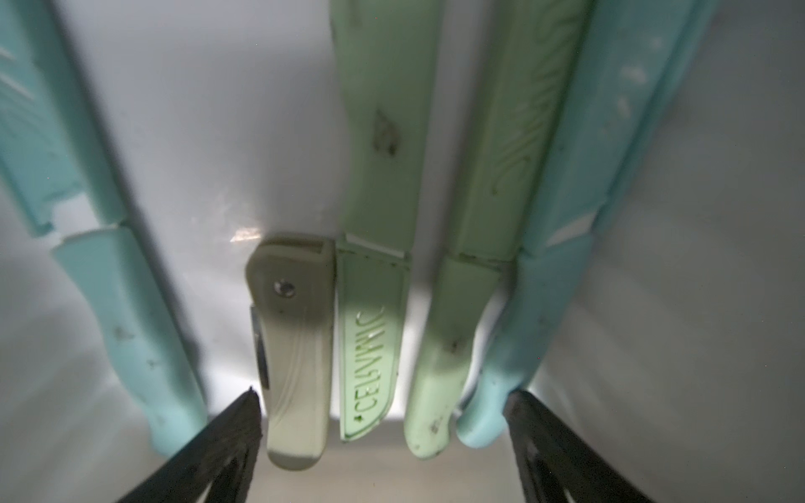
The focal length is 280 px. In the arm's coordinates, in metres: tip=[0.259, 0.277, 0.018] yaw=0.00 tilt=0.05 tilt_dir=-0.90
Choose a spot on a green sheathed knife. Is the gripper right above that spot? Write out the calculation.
Green sheathed knife: at (370, 348)
Spot straight below the gripper: (392, 407)
Gap right in the image: about -0.006 m
Gap up in the image: about 0.028 m
Image right, in the arm's axes = (cos(yaw), sin(yaw)) = (cos(0.00), sin(0.00)) = (1.000, 0.000)
Image up, in the arm's axes = (-sin(yaw), cos(yaw)) = (0.000, 1.000)
Move = gap right * image right + gap up * image up = -0.006 * (1.000, 0.000) + 0.028 * (0.000, 1.000) = (-0.006, 0.028) m
Goal = tip + move = (0.259, 0.277) + (-0.006, 0.028) = (0.253, 0.305) m
Length of the move = sqrt((-0.006)^2 + 0.028^2) = 0.029 m
Lined up (within 0.02 m)? 0.029 >= 0.02, so no
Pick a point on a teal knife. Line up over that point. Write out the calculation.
Teal knife: at (130, 322)
Spot straight below the gripper: (392, 407)
Gap right in the image: about -0.070 m
Gap up in the image: about 0.037 m
Image right, in the arm's axes = (cos(yaw), sin(yaw)) = (cos(0.00), sin(0.00)) = (1.000, 0.000)
Image up, in the arm's axes = (-sin(yaw), cos(yaw)) = (0.000, 1.000)
Move = gap right * image right + gap up * image up = -0.070 * (1.000, 0.000) + 0.037 * (0.000, 1.000) = (-0.070, 0.037) m
Goal = tip + move = (0.259, 0.277) + (-0.070, 0.037) = (0.189, 0.314) m
Length of the move = sqrt((-0.070)^2 + 0.037^2) = 0.079 m
Already lined up (within 0.02 m)? 0.079 >= 0.02, so no
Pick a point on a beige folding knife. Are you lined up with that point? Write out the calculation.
Beige folding knife: at (296, 370)
Spot straight below the gripper: (392, 407)
Gap right in the image: about -0.027 m
Gap up in the image: about 0.024 m
Image right, in the arm's axes = (cos(yaw), sin(yaw)) = (cos(0.00), sin(0.00)) = (1.000, 0.000)
Image up, in the arm's axes = (-sin(yaw), cos(yaw)) = (0.000, 1.000)
Move = gap right * image right + gap up * image up = -0.027 * (1.000, 0.000) + 0.024 * (0.000, 1.000) = (-0.027, 0.024) m
Goal = tip + move = (0.259, 0.277) + (-0.027, 0.024) = (0.232, 0.301) m
Length of the move = sqrt((-0.027)^2 + 0.024^2) = 0.036 m
Lined up (within 0.02 m)? 0.036 >= 0.02, so no
